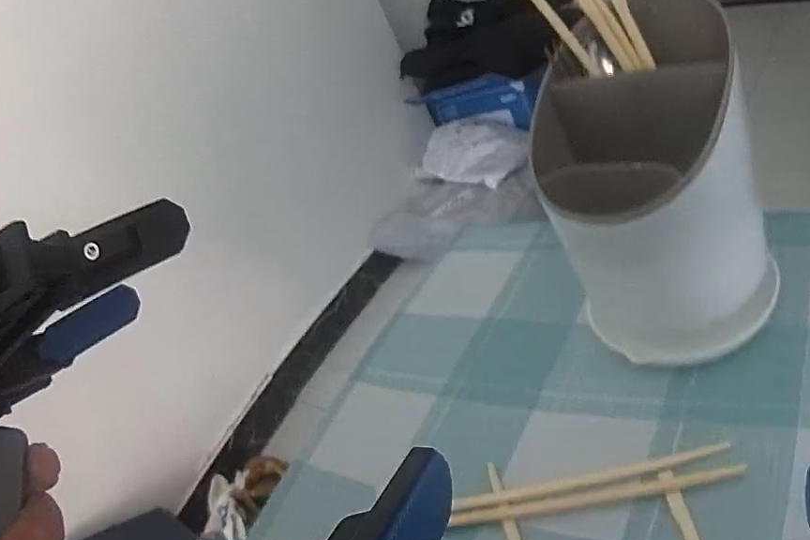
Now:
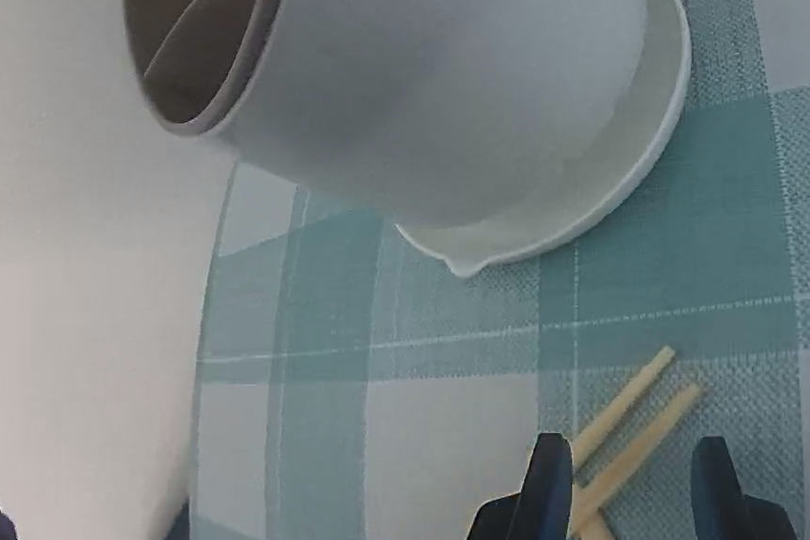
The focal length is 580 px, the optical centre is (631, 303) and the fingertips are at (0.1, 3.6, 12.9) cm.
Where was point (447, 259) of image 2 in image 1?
[627, 352]
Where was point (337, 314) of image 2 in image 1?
[517, 369]
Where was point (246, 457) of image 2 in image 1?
[390, 436]
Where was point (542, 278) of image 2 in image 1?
[672, 379]
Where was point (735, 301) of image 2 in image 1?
[770, 414]
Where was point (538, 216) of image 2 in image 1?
[690, 341]
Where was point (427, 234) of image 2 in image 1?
[619, 336]
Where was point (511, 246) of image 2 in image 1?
[664, 355]
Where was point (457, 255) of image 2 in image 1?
[633, 351]
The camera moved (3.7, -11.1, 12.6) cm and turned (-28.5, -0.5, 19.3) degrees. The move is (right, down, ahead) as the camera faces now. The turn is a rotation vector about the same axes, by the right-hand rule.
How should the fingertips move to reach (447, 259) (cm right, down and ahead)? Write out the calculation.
In image 1: (627, 352)
Lens distortion: small
Corrected for the turn = (627, 352) rotated by (28.5, 0.5, -19.3) degrees = (598, 52)
Disparity in y = 52 - 259 = -207 px
Pixels from centre = 52 - 303 = -251 px
Depth = (focal length * move down - pixels from centre * move ahead) / disparity = (580 * (-11.1) - (-251) * 12.6) / (-207) = (-6438 - (-3162.6)) / (-207) = -3275.4 / (-207) = 15.8 cm
Right of the camera ≈ -5.2 cm
Down from the camera ≈ -1.3 cm
Offset = (right, down, depth) - fingertips = (-5.2, -1.3, 15.8) - (0.1, 3.6, 12.9) = (-5.3, -4.9, 2.9) cm
Between the fingers? no
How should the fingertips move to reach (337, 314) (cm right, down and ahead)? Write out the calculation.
In image 1: (517, 369)
Lens distortion: large, but it has little effect on this depth
Corrected for the turn = (517, 369) rotated by (28.5, 0.5, -19.3) degrees = (495, 112)
Disparity in y = 112 - 314 = -202 px
Pixels from centre = 112 - 303 = -191 px
Depth = (focal length * move down - pixels from centre * move ahead) / disparity = (580 * (-11.1) - (-191) * 12.6) / (-202) = (-6438 - (-2406.6)) / (-202) = -4031.4 / (-202) = 20.0 cm
Right of the camera ≈ -11.2 cm
Down from the camera ≈ 0.4 cm
Offset = (right, down, depth) - fingertips = (-11.2, 0.4, 20.0) - (0.1, 3.6, 12.9) = (-11.3, -3.2, 7.1) cm
Between the fingers? no
